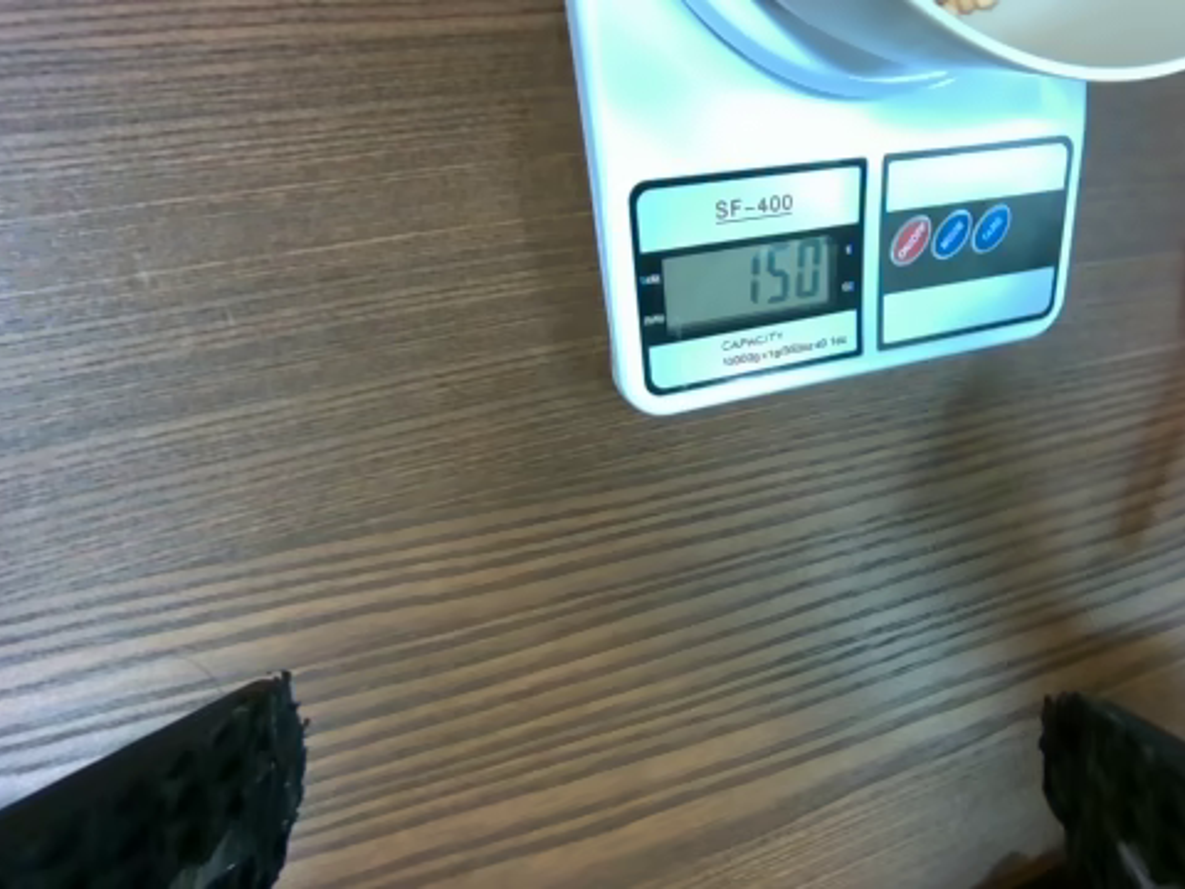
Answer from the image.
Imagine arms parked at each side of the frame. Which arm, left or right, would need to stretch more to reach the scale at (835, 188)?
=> left
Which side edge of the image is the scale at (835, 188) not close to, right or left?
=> left
